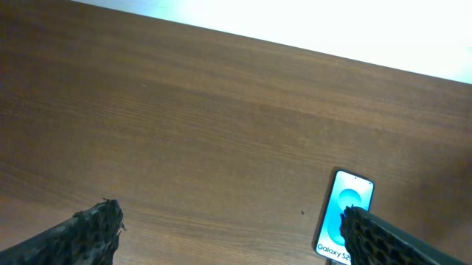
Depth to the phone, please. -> approx. 45.1 centimetres
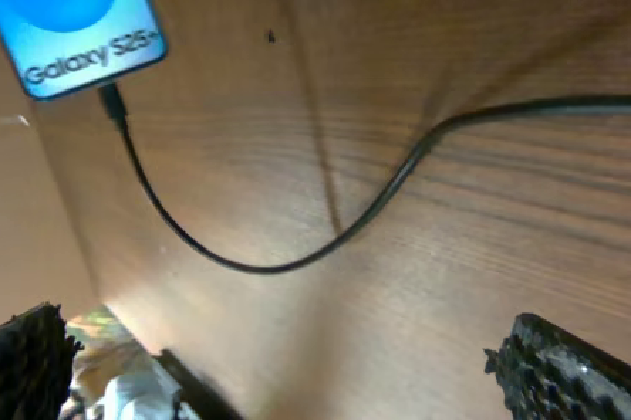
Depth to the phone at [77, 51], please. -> approx. 21.6 centimetres
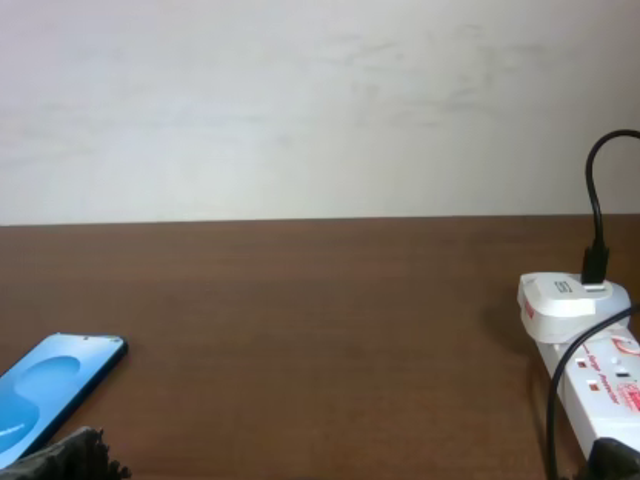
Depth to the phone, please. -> approx. 32.6 centimetres
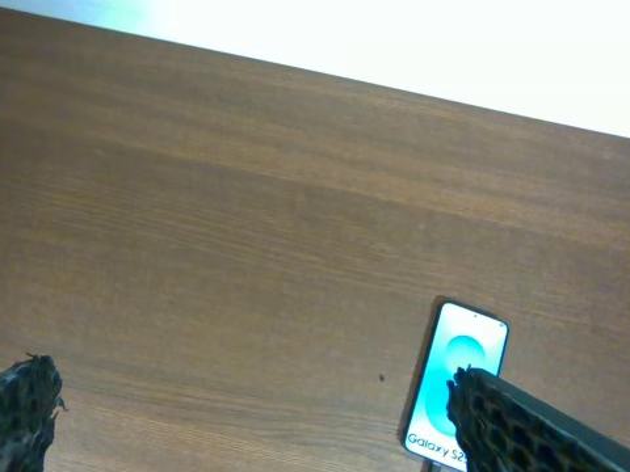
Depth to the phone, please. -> approx. 45.1 centimetres
